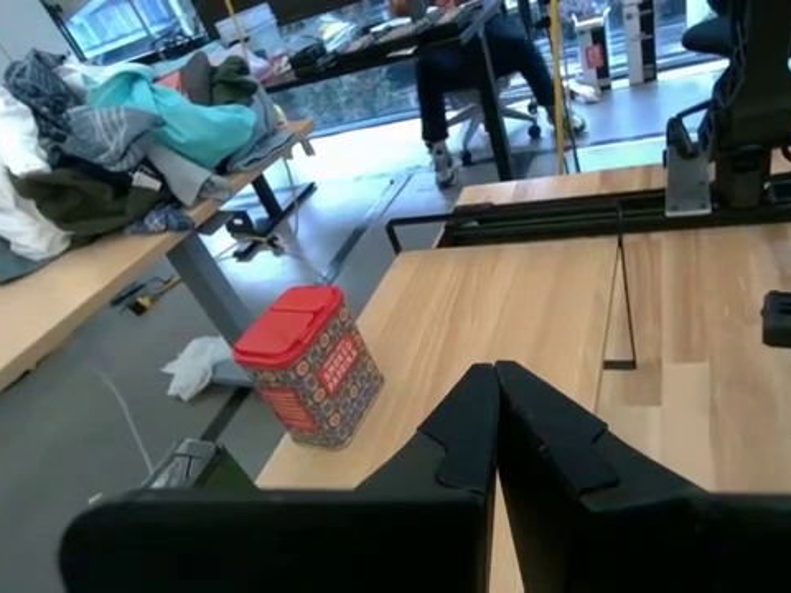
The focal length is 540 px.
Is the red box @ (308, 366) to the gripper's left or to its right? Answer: Left, I think.
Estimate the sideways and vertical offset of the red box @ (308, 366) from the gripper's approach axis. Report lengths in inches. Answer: You'd move 3.3 inches left and 3.2 inches down.
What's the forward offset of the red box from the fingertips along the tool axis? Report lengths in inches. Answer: 6.9 inches along the approach axis.
